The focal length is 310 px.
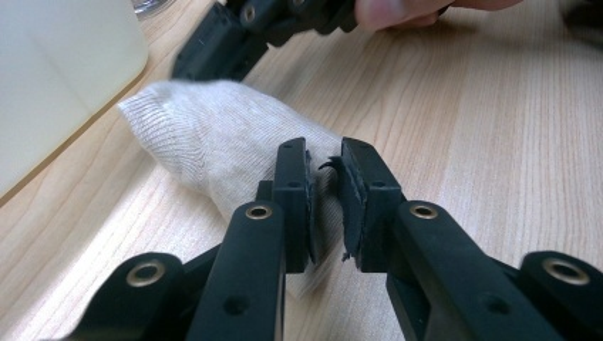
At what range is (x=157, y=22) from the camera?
0.628 feet

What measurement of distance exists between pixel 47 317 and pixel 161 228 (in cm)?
4.4

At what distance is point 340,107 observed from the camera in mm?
157

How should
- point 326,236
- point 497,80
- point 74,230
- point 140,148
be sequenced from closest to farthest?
1. point 326,236
2. point 74,230
3. point 140,148
4. point 497,80

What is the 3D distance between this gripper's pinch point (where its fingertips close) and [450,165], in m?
0.064

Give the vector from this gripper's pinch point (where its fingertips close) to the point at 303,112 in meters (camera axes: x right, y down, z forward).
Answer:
(-0.009, -0.031, 0.043)

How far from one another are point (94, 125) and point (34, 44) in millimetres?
44

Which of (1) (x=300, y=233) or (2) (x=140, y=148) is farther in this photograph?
(2) (x=140, y=148)

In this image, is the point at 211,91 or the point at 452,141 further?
the point at 452,141

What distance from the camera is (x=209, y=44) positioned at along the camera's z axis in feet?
0.403

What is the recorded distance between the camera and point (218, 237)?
11.9 centimetres

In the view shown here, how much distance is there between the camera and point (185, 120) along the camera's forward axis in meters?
0.101

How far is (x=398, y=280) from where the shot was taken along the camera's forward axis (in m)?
0.070

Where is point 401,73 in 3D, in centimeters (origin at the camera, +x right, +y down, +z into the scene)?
(5.5, -5.4, 17.1)

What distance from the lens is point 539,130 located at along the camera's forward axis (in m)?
0.152

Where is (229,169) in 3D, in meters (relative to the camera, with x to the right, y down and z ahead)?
(-0.023, 0.000, 0.098)

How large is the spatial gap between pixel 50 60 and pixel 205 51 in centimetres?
5.7

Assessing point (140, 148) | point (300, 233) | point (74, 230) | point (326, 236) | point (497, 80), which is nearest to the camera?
point (300, 233)

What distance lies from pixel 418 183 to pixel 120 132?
139 millimetres

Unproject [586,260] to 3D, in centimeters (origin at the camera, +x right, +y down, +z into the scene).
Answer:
(10.9, 3.5, 11.8)

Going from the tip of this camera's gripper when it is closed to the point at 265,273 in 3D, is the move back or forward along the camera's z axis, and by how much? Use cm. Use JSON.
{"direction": "back", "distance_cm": 6.0}

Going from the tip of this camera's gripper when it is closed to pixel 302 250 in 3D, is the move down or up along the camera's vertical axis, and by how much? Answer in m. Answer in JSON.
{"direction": "down", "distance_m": 0.017}

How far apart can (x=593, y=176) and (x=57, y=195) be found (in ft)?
0.765

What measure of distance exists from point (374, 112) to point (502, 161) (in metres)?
0.063

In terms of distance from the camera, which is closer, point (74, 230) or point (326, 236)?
point (326, 236)

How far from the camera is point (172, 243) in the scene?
11.8cm

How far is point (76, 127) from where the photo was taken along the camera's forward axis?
5.46 inches
